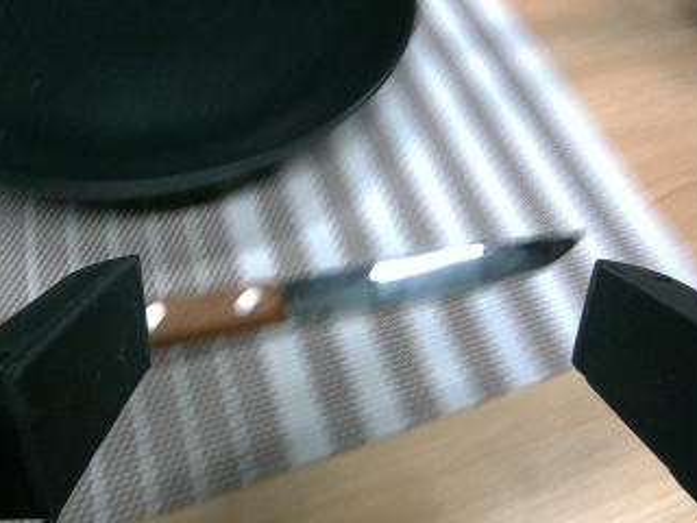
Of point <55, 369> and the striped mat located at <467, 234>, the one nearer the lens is point <55, 369>.
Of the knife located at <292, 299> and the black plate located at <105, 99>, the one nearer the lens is the knife.
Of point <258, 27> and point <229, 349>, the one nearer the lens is point <229, 349>.
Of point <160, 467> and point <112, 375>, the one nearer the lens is point <112, 375>.
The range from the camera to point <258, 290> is one hundred thirty-eight millimetres.
